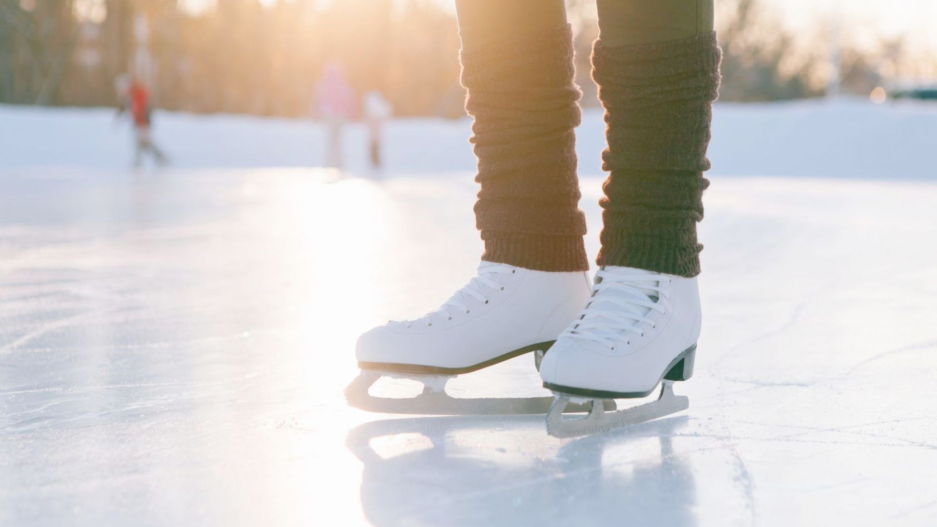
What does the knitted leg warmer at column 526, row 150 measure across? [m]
0.10
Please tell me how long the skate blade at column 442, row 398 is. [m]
0.27
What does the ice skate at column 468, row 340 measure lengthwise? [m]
0.27
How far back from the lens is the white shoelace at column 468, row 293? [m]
1.51
